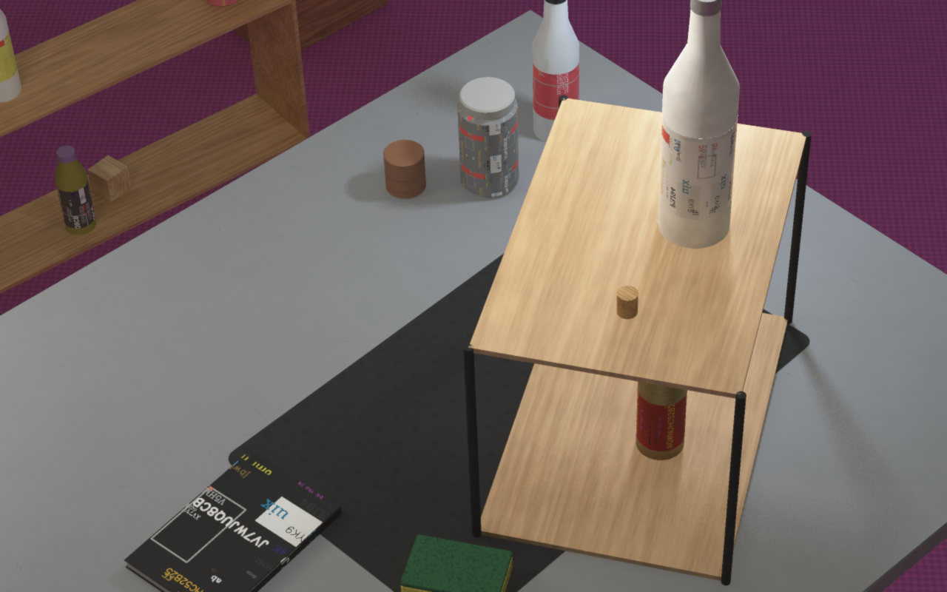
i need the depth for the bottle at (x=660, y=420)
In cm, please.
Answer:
241
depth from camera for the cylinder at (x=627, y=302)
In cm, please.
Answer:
220
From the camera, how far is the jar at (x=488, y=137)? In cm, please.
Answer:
272
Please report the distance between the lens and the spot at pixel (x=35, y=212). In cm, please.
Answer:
373
